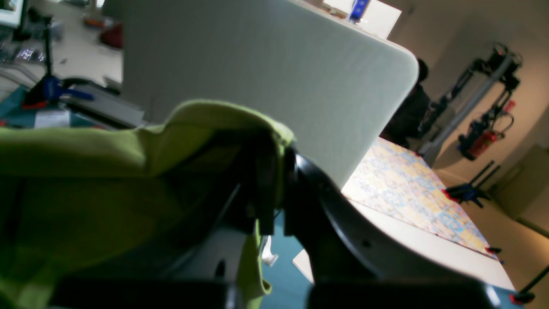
Give me the depth of point (499,180).
A) 226.9 centimeters
B) 695.2 centimeters
C) 329.6 centimeters
D) 478.6 centimeters
C
What is the depth value of point (482,46)?
A) 998.4 centimeters
B) 259.8 centimeters
C) 509.3 centimeters
D) 132.6 centimeters
B
What depth would a depth sensor at the camera report for point (221,68)?
A) 60.1 centimeters
B) 35.2 centimeters
A
Say which is more distant from the camera: point (537,228) or point (8,127).
A) point (8,127)
B) point (537,228)
B
I need to know: is point (448,215) over 42 centimeters from the camera?
A) No
B) Yes
B
